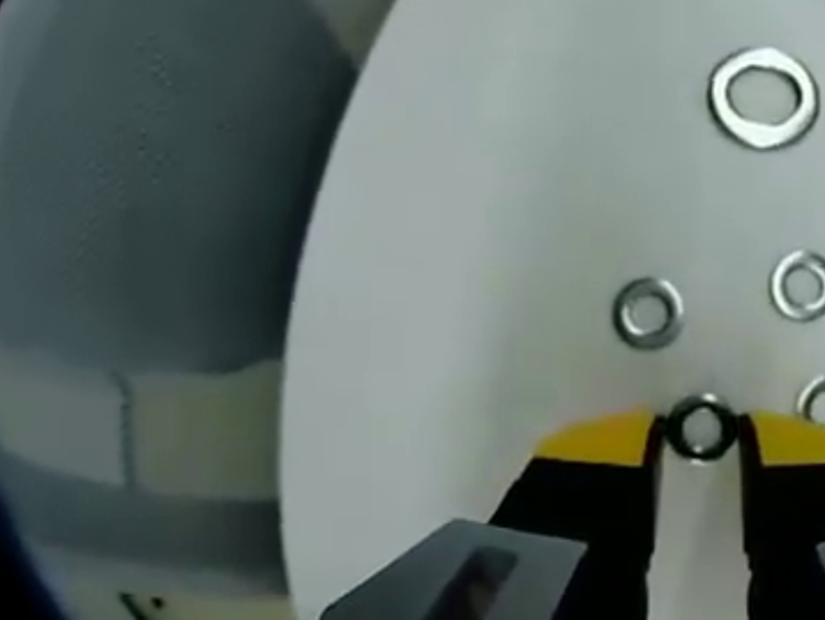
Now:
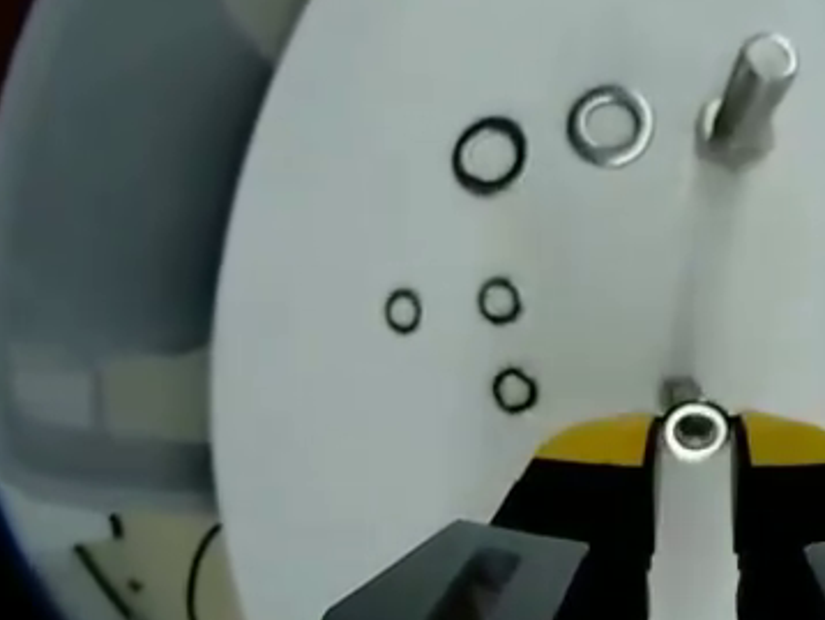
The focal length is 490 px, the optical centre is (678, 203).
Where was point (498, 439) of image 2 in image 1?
hidden
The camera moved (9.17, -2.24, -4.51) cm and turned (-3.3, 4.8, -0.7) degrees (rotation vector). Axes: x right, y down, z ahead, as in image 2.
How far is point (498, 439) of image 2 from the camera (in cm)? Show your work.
Match in image 1: hidden, so can't triangulate
Depth ≈ 16.6 cm
